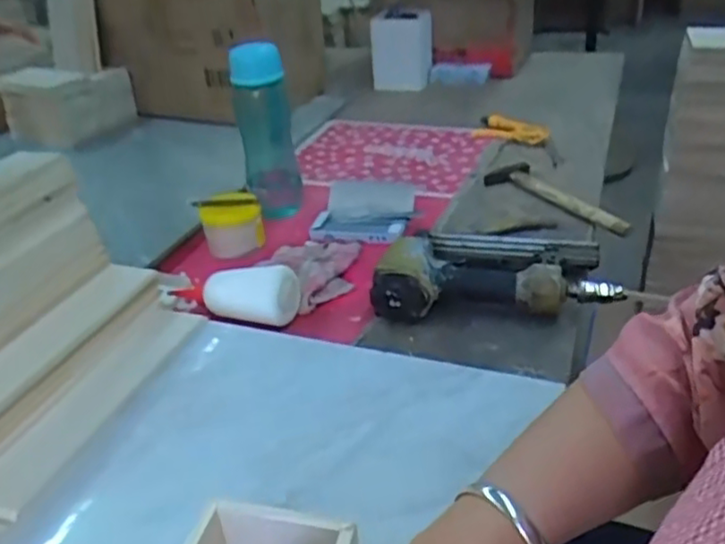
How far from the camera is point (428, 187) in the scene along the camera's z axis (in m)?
1.028

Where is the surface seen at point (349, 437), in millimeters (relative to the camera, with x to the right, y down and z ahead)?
(-11, 138, 566)

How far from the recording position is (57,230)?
2.184ft

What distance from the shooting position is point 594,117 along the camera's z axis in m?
1.252

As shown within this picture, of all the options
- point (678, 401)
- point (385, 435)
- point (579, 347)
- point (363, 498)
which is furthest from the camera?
point (579, 347)

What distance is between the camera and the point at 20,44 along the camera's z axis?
146.1 cm

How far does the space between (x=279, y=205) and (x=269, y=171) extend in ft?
0.245

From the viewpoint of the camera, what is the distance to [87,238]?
706 mm

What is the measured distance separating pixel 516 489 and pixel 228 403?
309 millimetres

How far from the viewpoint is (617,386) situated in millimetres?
378

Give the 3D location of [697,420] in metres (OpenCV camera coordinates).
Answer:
(0.175, 0.077, 0.352)

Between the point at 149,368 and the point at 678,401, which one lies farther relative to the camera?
the point at 149,368

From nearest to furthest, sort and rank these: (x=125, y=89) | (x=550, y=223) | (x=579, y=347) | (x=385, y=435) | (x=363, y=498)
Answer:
(x=363, y=498), (x=385, y=435), (x=579, y=347), (x=550, y=223), (x=125, y=89)

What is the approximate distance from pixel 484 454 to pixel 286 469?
16.1 centimetres

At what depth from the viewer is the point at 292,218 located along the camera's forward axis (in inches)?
39.39

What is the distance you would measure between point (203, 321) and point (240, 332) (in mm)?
48

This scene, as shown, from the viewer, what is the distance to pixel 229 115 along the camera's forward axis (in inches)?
51.74

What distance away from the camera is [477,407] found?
0.597 metres

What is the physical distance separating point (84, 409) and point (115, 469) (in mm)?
85

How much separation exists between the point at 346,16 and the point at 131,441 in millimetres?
2305

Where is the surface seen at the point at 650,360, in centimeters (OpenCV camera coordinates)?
(16.0, 4.9, 37.5)

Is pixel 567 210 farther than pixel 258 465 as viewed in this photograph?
Yes

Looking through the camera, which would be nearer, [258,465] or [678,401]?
[678,401]
